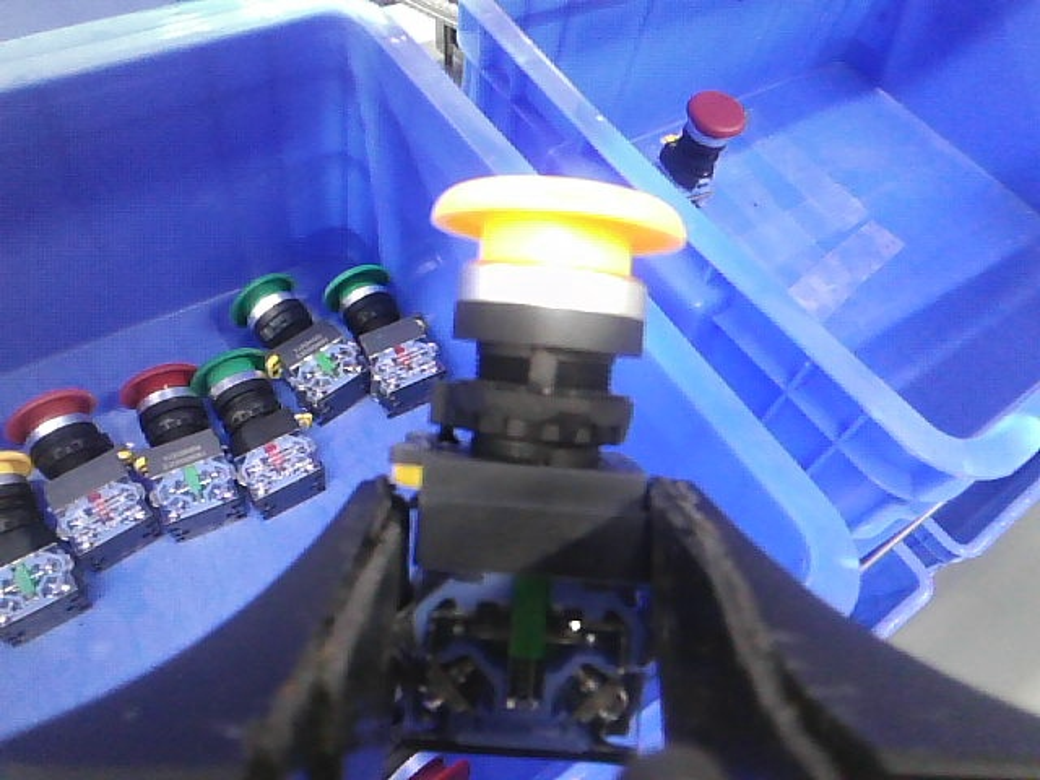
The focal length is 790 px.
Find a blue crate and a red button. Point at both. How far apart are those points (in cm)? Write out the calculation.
Blue crate: at (857, 267), depth ≈ 56.0 cm
Red button: at (717, 114), depth ≈ 45.5 cm
Difference in the image plane ≈ 14.5 cm
Depth difference = 56.0 - 45.5 = 10.5 cm
Distance = √(difference in the image plane² + depth difference²) = √(14.5² + 10.5²) = 17.9 cm
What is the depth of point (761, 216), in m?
0.571
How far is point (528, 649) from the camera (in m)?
0.105
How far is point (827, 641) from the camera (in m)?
0.072
